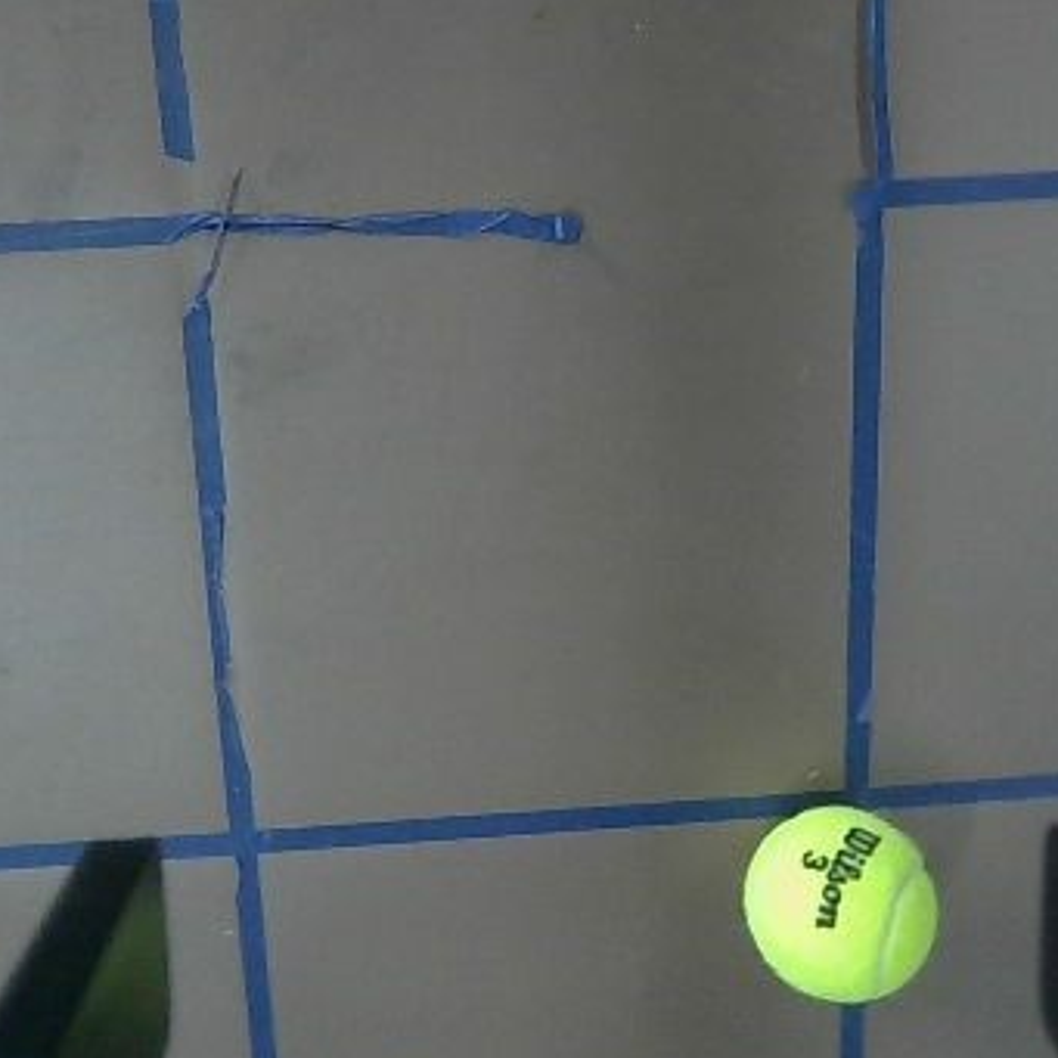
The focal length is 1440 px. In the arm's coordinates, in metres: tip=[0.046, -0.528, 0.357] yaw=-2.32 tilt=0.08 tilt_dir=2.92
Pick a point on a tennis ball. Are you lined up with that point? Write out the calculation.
Tennis ball: at (845, 901)
Going straight down, the gripper lands at: (485, 334)
Offset right in the image ≈ 0.120 m
Offset up in the image ≈ -0.201 m
Image right, in the arm's axes = (cos(yaw), sin(yaw)) = (cos(-2.32), sin(-2.32)) = (-0.681, -0.732)
Image up, in the arm's axes = (-sin(yaw), cos(yaw)) = (0.732, -0.681)
Move = offset right × image right + offset up × image up = 0.120 × (-0.681, -0.732) + (-0.201) × (0.732, -0.681) = (-0.229, 0.049) m
New position = tip + move = (0.046, -0.528) + (-0.229, 0.049) = (-0.183, -0.479) m
Length of the move = √((-0.229)² + 0.049²) = 0.234 m
Lined up (within 0.02 m)? 0.234 ≥ 0.02, so no
